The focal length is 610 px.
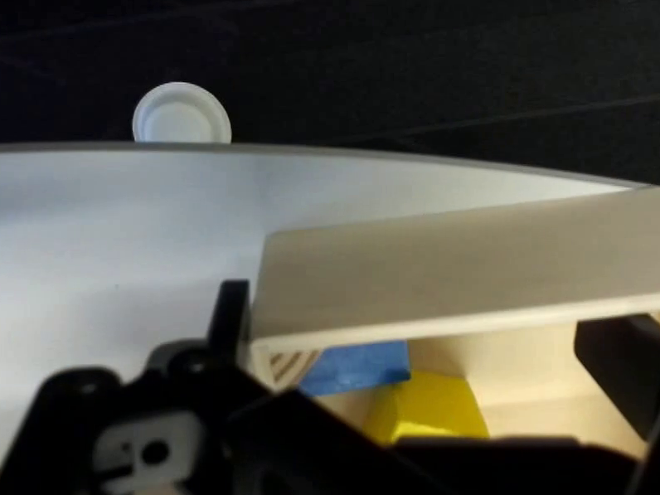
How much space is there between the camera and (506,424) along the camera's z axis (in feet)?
0.794

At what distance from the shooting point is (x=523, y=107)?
971 mm

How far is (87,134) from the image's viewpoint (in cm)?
93.8

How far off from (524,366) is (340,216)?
3.58 inches

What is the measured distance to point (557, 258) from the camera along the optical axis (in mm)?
170

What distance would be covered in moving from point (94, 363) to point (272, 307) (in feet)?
0.320

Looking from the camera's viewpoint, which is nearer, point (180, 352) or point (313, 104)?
point (180, 352)

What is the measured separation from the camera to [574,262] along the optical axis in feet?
0.550

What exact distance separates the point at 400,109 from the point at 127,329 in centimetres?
80.2

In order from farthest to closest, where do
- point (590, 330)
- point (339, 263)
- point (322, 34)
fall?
point (322, 34)
point (339, 263)
point (590, 330)

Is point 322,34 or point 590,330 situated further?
point 322,34

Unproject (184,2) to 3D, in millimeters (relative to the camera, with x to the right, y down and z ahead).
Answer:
(-212, -358, 869)

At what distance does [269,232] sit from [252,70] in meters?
0.765

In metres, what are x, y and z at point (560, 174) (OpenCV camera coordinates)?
(0.077, -0.025, 0.209)

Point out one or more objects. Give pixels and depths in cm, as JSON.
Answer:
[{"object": "open wooden box", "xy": [509, 269], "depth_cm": 16.7}]

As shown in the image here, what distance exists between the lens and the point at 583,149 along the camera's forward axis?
100.8 centimetres

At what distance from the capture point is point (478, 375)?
0.761ft

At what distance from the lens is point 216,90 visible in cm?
92.4
